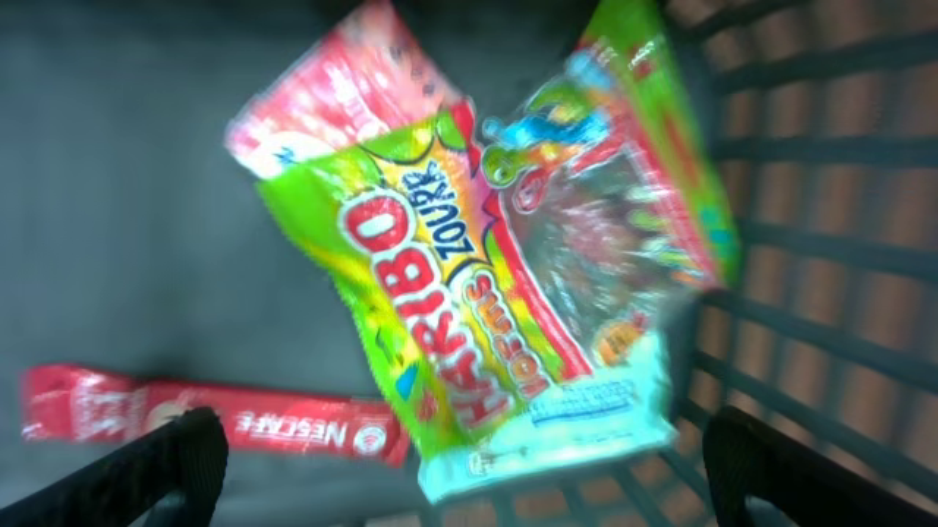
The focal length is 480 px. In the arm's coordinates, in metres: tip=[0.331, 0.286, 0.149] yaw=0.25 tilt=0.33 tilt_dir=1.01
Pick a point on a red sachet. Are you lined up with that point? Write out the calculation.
Red sachet: pixel (90, 404)
Spot straight below the gripper: (410, 302)
Gap right in the picture ≈ -0.129 m
Gap up in the picture ≈ -0.048 m
Picture right, in the arm's axes = (cos(yaw), sin(yaw)) = (cos(0.25), sin(0.25)) = (0.969, 0.247)
Picture up, in the arm's axes = (-sin(yaw), cos(yaw)) = (-0.247, 0.969)
Move = gap right · picture right + gap up · picture up = -0.129 · (0.969, 0.247) + (-0.048) · (-0.247, 0.969) = (-0.113, -0.078) m
New position = tip + move = (0.331, 0.286) + (-0.113, -0.078) = (0.218, 0.208) m
Length of the move = √((-0.113)² + (-0.078)²) = 0.137 m
Lined up (within 0.02 m)? 0.137 ≥ 0.02, so no
